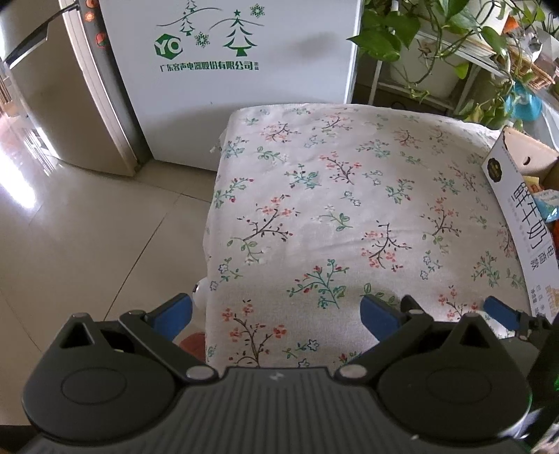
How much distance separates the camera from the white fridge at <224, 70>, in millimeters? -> roughly 396 millimeters
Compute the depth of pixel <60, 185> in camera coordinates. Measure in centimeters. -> roughly 70.6 centimeters
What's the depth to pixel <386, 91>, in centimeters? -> roughly 60.4 centimeters
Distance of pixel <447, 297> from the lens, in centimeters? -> roughly 20.8 centimeters
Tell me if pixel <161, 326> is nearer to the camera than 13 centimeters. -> yes
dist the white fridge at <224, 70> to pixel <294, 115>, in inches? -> roughly 6.5 inches
